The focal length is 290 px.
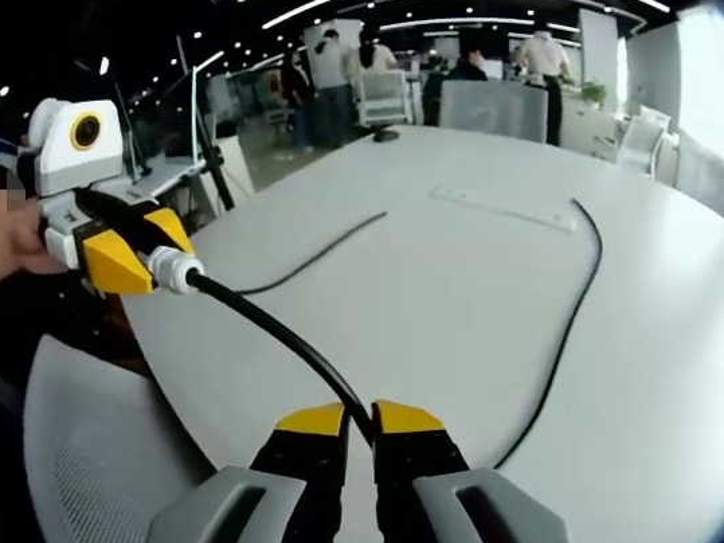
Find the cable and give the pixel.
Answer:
[272,329]

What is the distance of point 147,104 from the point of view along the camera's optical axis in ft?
10.768

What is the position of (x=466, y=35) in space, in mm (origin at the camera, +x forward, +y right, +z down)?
(2486, 1370, -2957)

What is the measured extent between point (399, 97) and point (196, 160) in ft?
7.988

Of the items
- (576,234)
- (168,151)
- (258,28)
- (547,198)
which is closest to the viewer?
(576,234)

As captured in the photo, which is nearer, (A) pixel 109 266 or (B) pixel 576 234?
(A) pixel 109 266

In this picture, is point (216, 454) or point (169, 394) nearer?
point (216, 454)

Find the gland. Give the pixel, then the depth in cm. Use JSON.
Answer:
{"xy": [177, 269], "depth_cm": 11.1}

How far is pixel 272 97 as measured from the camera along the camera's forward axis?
437.2 centimetres

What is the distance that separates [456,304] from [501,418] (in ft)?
0.511

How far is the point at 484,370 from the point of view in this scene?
0.865ft

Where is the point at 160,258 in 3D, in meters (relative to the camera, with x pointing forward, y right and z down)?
(0.114, -0.099, -0.006)

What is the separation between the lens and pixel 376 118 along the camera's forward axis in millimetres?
2467

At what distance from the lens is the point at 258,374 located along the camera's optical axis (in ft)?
0.980

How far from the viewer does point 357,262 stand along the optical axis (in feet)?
1.415

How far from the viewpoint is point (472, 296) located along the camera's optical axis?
344mm

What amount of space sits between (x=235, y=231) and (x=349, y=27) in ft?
16.513

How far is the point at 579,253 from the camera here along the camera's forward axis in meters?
0.368

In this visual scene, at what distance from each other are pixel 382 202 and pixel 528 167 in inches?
17.60
